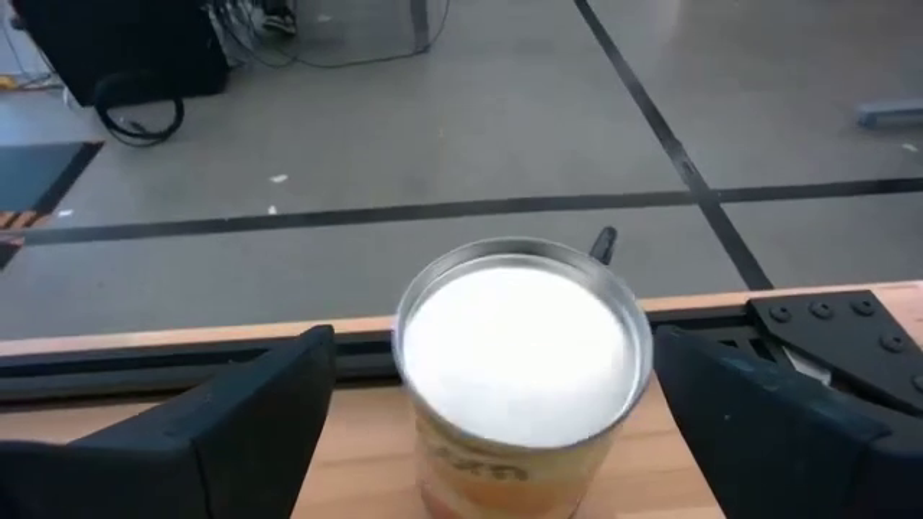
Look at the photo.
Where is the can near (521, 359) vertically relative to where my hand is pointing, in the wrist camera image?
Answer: Down: 0.5 inches.
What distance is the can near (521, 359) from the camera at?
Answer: 4.9 inches.
